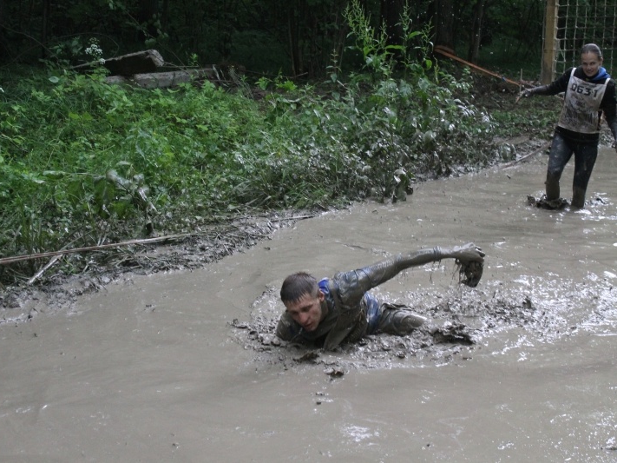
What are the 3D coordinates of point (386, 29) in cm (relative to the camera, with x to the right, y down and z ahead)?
(160, -414, 1522)

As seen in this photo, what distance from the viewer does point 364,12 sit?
1702 centimetres

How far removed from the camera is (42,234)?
573 cm

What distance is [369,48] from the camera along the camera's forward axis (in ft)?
30.1

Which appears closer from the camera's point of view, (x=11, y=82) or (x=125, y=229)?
(x=125, y=229)

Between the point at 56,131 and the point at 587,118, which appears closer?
the point at 587,118

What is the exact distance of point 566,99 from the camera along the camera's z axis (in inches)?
300

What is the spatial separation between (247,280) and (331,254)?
0.86 metres

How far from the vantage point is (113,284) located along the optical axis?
560 centimetres

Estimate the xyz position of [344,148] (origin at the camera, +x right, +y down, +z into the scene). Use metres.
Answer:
(0.41, -0.94, 8.48)

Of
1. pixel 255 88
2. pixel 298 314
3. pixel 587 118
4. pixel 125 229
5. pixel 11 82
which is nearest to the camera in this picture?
pixel 298 314

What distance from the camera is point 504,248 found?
20.9 feet

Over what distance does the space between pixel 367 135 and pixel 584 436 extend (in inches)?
233

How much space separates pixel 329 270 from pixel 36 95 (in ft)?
18.1

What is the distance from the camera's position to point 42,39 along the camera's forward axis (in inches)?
555

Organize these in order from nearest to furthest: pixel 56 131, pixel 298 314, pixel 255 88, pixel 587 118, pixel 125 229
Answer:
pixel 298 314, pixel 125 229, pixel 587 118, pixel 56 131, pixel 255 88

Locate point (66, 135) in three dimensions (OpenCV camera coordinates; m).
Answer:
(-2.95, -1.16, 9.05)

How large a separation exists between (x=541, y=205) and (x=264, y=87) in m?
3.93

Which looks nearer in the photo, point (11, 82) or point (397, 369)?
point (397, 369)

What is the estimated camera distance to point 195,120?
9741 mm

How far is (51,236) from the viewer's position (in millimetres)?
5784

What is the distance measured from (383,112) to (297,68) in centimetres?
613

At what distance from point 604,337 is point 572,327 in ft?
0.70
